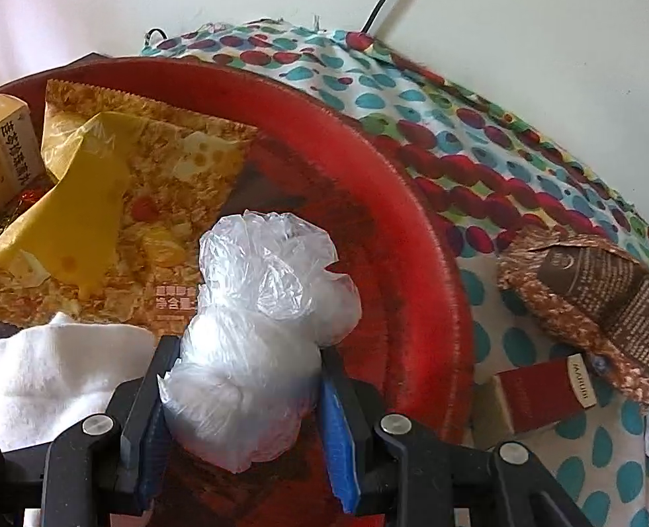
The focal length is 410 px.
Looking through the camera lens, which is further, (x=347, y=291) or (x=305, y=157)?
(x=305, y=157)

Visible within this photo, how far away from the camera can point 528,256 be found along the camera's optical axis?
0.651 ft

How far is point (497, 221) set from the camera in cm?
25.9

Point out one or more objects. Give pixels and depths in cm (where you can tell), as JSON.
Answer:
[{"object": "red tray", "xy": [420, 272], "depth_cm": 18.4}, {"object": "red box", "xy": [546, 391], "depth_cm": 15.7}, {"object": "yellow snack packet", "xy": [116, 205], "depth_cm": 14.5}, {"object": "white sock", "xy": [63, 371], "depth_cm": 9.8}, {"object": "brown wrapper", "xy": [592, 305], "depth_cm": 16.9}, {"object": "crumpled clear plastic bag", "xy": [261, 324]}]

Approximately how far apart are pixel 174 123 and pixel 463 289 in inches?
6.11

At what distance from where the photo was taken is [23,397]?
91mm

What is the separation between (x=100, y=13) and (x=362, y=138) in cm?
59.7

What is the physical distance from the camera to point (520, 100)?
1.101 feet

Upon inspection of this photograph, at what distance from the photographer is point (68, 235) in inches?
5.20

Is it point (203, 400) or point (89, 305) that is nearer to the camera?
point (203, 400)

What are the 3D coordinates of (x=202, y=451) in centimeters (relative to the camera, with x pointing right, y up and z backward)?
(-2.7, -4.4, -8.5)

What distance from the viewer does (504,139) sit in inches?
13.08

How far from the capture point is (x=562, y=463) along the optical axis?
0.163m

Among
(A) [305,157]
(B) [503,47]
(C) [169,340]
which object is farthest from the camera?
(B) [503,47]

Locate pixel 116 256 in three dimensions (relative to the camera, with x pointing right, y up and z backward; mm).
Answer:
(-80, 2, -144)

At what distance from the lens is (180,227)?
16.9 cm

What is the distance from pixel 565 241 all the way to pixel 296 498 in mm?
191

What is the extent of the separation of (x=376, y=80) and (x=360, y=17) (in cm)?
8.5
